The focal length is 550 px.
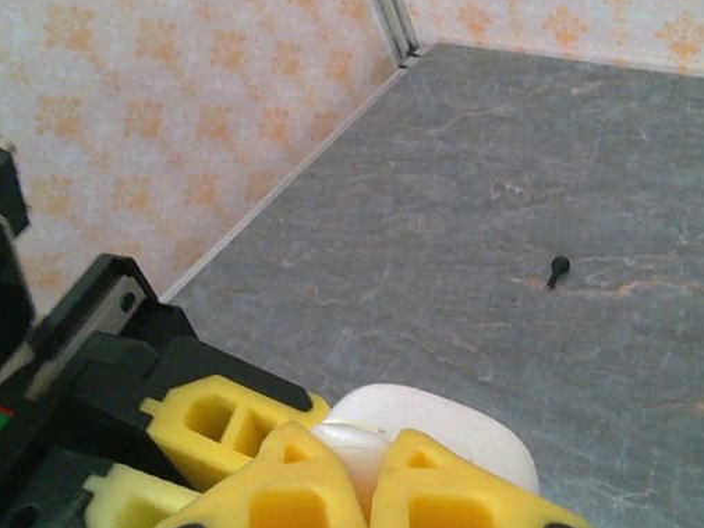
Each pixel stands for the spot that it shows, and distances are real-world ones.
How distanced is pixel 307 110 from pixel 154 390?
749 mm

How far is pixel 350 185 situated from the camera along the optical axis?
688 millimetres

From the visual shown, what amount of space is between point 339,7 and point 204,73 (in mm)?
234

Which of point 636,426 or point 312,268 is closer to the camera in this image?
point 636,426

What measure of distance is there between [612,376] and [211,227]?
0.57 metres

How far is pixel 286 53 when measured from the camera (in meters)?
0.77

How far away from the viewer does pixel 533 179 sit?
1.868 feet

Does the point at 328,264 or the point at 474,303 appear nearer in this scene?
the point at 474,303

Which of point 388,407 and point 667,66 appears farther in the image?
point 667,66

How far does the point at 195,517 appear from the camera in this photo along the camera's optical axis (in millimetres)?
66

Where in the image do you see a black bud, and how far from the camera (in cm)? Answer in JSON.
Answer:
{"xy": [558, 268], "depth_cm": 48.2}

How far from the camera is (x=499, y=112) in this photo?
0.66m

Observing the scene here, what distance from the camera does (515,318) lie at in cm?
47.6

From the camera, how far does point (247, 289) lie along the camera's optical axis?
645 millimetres

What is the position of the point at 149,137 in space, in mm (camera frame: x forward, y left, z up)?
(692, 254, 160)

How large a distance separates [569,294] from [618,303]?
1.58 inches

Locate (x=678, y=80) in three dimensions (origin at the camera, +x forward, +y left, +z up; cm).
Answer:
(57.3, -35.5, 20.0)

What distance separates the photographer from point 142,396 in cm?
12.5
